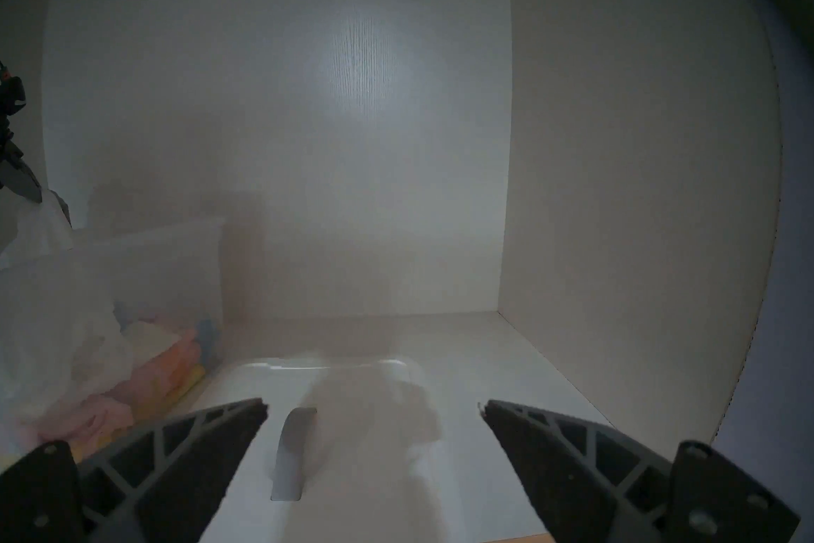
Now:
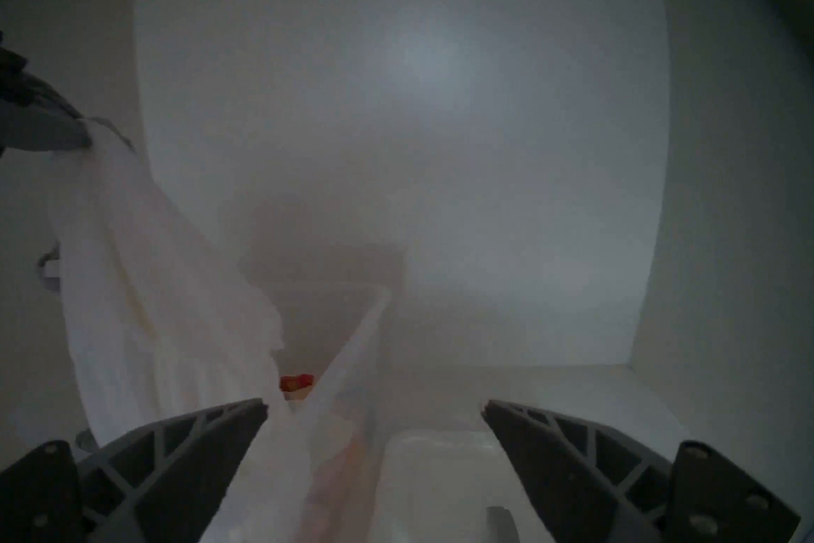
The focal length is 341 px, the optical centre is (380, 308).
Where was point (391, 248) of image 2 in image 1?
[249, 195]
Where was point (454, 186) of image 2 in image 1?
[304, 133]
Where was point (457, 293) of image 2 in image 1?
[317, 239]
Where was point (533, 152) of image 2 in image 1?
[374, 100]
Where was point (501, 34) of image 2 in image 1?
out of view
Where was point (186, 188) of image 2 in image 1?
[68, 150]
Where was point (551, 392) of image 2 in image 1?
[408, 330]
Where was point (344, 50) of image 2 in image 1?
[204, 19]
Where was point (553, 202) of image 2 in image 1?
[398, 147]
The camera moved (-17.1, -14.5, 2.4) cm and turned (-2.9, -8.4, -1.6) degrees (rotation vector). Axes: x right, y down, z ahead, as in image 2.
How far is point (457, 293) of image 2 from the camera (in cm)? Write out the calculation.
In image 1: (317, 239)
Lens distortion: small
With the camera's turn undone = (317, 239) rotated by (2.9, 8.4, 1.6) degrees = (369, 221)
Parallax in x = 369 - 457 = -88 px
Pixels from centre = 369 - 380 = -11 px
Depth = (focal length * move right - pixels from centre * move ahead) / parallax = (341 * (-17.1) - (-11) * 2.4) / (-88) = (-5831.1 - (-26.4)) / (-88) = -5804.7 / (-88) = 66.0 cm
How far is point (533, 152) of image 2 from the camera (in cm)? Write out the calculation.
In image 1: (374, 100)
Lens distortion: too large to triangulate
Depth ~ 54.7 cm
